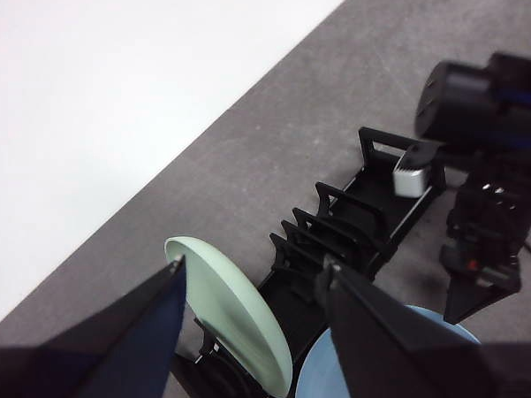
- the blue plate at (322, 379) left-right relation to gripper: right
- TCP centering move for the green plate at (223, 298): left 4 centimetres, then down 22 centimetres
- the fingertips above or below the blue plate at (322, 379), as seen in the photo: above
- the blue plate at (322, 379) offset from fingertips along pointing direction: 24 centimetres
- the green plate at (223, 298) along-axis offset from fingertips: 29 centimetres
